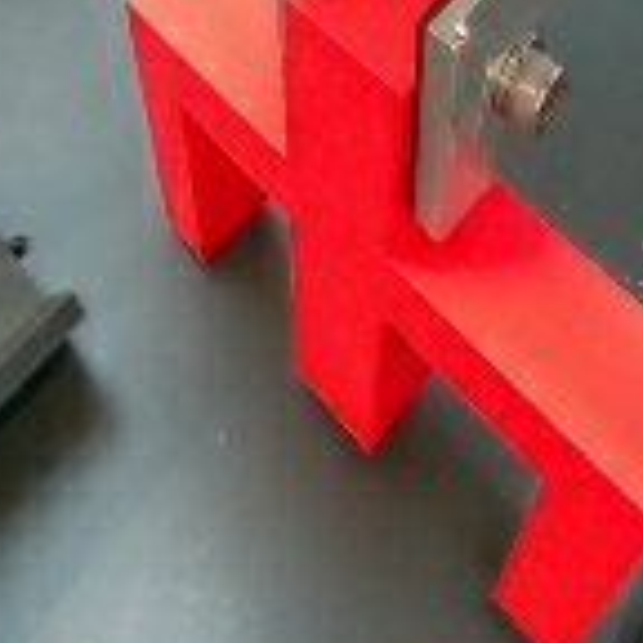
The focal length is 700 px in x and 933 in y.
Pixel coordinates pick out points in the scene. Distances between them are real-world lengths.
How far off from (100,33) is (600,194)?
198 millimetres

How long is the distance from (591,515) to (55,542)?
14.1 cm

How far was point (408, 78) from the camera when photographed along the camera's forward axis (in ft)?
0.389

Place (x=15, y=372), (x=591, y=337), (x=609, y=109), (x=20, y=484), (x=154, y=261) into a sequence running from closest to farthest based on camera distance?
(x=591, y=337), (x=15, y=372), (x=20, y=484), (x=154, y=261), (x=609, y=109)

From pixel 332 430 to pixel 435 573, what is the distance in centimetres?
4.3

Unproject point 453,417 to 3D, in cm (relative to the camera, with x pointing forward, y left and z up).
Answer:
(21.4, -4.1, -2.2)

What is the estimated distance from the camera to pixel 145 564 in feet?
0.636

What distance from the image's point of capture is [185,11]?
17.6 centimetres

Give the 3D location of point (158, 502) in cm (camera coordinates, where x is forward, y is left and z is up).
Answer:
(20.1, 4.6, -3.8)

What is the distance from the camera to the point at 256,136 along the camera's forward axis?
0.160 metres

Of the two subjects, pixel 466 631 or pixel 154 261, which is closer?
pixel 466 631

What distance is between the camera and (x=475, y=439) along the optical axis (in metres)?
0.211

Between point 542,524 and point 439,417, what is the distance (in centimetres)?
6.8

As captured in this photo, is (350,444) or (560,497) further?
(350,444)

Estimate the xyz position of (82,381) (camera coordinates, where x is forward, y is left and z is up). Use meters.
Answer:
(0.215, 0.072, -0.014)

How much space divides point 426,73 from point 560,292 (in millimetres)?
48

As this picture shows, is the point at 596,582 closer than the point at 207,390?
Yes

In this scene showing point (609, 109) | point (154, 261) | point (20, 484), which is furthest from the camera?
point (609, 109)

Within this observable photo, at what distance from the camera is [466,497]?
0.204 meters

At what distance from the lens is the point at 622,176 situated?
254 millimetres

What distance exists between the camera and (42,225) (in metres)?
0.237

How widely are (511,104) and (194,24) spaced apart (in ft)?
0.303

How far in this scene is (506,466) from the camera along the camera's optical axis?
208mm
